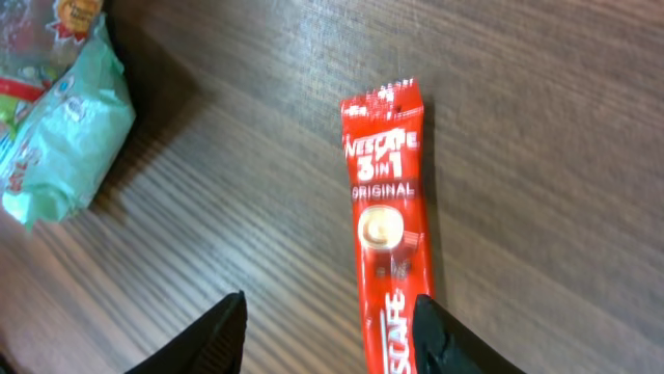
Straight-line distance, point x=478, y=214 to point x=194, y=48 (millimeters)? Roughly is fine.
156 mm
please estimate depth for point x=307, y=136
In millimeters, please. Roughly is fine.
149 mm
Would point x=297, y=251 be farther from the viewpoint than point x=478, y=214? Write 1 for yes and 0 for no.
1
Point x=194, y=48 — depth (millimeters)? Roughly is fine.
172 mm
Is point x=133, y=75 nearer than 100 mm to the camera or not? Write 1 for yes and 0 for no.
0
